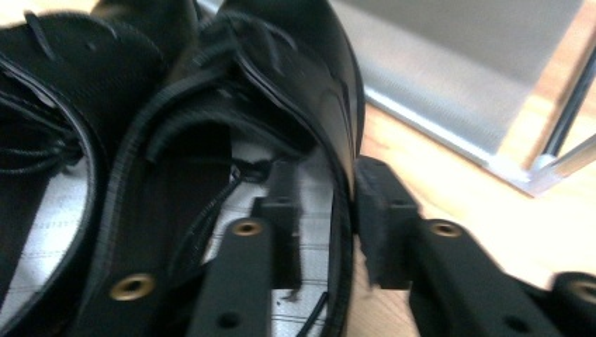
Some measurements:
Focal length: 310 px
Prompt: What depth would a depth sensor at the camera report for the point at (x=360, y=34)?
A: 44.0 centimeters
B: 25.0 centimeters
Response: B

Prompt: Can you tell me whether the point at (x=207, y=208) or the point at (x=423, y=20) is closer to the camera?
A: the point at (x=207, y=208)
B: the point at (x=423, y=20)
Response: A

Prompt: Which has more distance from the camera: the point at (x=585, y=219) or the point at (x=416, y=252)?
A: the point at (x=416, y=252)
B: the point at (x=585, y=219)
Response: B

